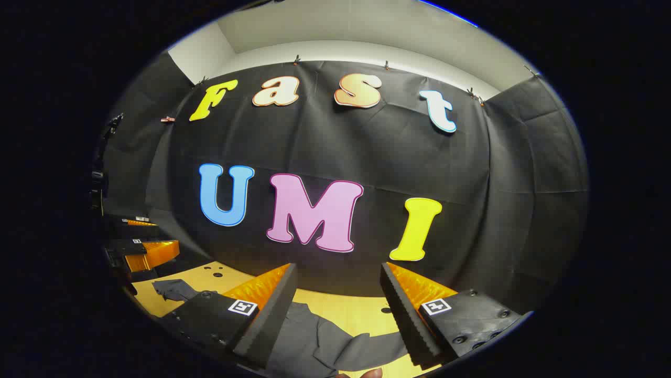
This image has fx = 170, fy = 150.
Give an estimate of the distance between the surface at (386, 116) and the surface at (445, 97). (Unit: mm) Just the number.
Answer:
414
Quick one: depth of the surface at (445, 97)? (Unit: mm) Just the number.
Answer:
594
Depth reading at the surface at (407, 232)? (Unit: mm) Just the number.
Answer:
598
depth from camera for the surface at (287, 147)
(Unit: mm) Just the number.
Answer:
619
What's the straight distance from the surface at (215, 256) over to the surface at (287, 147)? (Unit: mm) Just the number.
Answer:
733
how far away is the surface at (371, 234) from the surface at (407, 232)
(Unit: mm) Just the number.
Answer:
141
